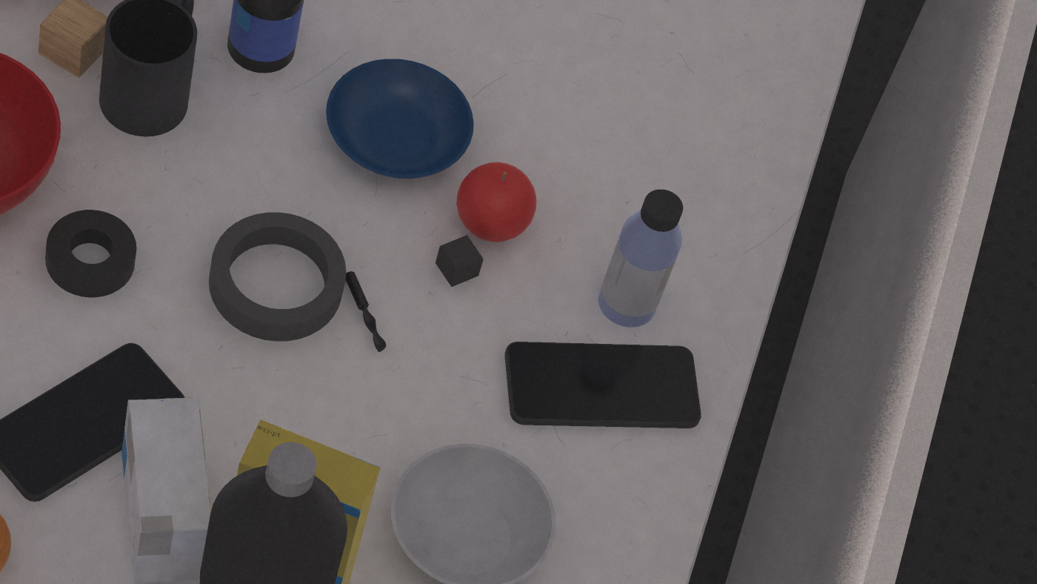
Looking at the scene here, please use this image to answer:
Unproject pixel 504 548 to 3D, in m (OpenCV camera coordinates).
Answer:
(-0.010, 0.189, 2.105)

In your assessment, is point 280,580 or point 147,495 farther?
point 147,495

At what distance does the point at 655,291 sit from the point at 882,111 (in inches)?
36.13

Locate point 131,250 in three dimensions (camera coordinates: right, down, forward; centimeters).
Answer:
(-29.4, -3.1, 217.4)

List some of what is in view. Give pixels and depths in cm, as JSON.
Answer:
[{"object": "box", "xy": [165, 488], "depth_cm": 200.1}]

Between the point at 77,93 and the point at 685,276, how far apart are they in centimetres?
50.4

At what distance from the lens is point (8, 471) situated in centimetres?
206.4

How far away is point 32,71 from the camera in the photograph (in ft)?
7.201

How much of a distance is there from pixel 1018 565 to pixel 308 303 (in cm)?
111.6

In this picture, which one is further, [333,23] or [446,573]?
[333,23]

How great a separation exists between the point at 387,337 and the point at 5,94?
353 mm

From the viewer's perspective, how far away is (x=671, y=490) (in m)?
2.163

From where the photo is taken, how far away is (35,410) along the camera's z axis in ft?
6.873

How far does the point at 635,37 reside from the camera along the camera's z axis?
2.405 metres

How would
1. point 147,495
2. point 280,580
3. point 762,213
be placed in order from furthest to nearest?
point 762,213, point 147,495, point 280,580

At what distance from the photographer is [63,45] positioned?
225.8 centimetres

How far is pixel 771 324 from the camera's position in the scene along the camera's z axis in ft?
10.244

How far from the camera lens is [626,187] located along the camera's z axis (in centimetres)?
231.6
